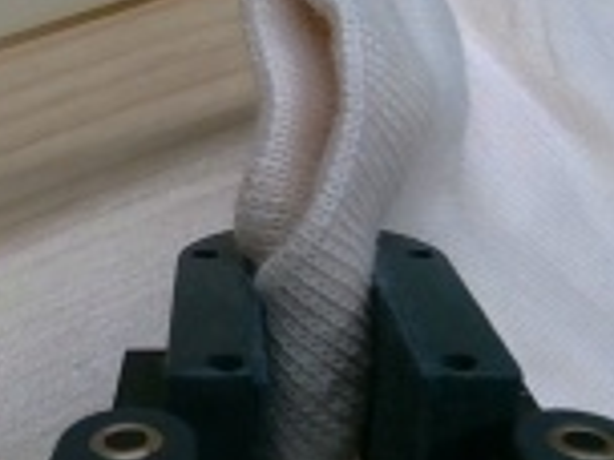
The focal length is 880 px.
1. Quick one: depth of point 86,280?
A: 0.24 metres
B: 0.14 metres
B: 0.14 metres
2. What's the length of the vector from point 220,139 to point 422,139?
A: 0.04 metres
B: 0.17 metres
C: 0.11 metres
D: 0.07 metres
D: 0.07 metres
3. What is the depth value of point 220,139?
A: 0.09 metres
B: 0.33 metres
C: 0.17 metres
C: 0.17 metres
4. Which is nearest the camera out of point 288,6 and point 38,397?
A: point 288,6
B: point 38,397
A: point 288,6
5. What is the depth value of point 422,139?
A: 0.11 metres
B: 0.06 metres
A: 0.11 metres
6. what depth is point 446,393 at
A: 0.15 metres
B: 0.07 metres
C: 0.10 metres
B: 0.07 metres
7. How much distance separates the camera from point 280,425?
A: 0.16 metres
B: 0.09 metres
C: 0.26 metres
B: 0.09 metres
